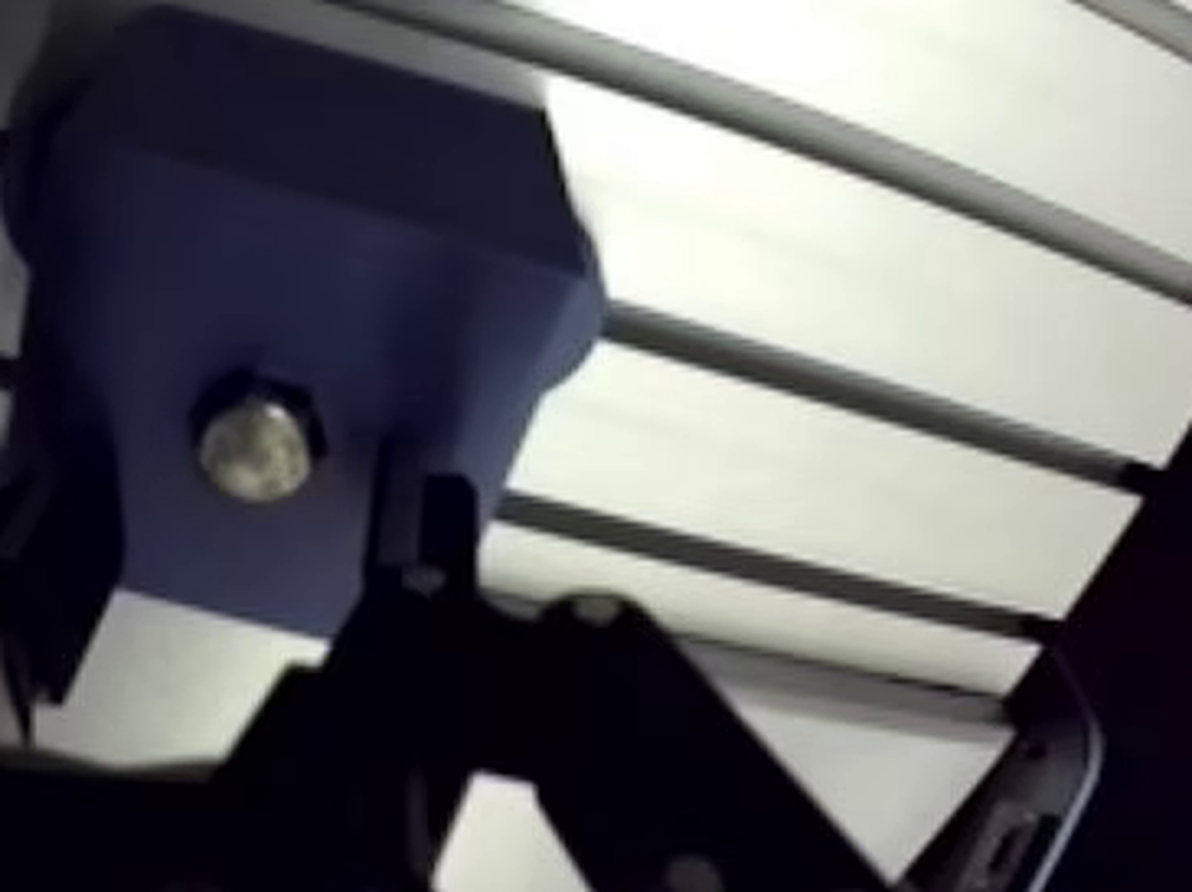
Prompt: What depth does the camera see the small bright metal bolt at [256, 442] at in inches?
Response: 7

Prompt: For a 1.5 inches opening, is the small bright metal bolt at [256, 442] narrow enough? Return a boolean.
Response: True

